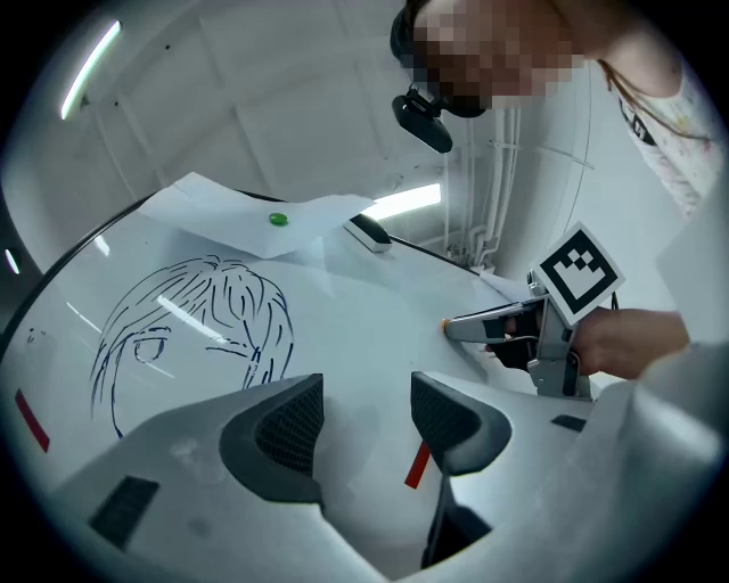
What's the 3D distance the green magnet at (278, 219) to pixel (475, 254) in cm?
270.8cm

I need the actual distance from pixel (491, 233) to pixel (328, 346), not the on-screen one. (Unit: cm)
255.3cm

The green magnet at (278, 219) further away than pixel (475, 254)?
No

